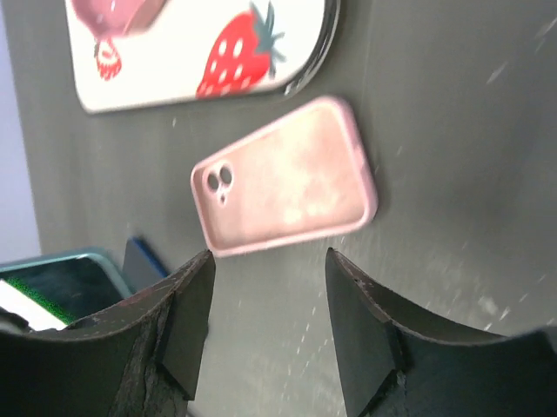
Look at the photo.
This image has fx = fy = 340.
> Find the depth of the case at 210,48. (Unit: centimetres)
It's roughly 25.4 centimetres from the lens.
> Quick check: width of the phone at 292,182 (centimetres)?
roughly 8.1 centimetres
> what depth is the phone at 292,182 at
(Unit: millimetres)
Around 227 millimetres.
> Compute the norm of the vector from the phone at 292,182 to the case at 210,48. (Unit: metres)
Around 0.123 metres, point to point.
